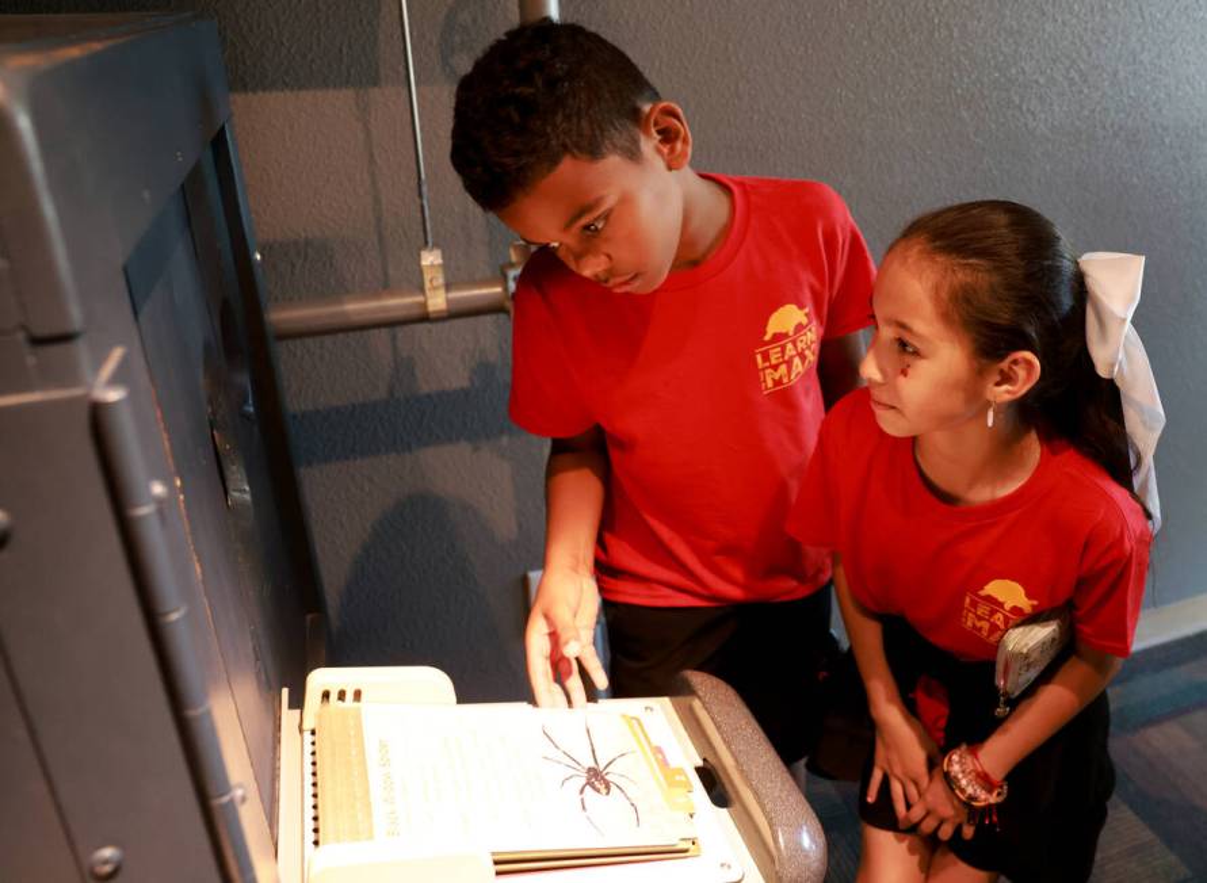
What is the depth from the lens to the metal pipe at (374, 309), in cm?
106.7
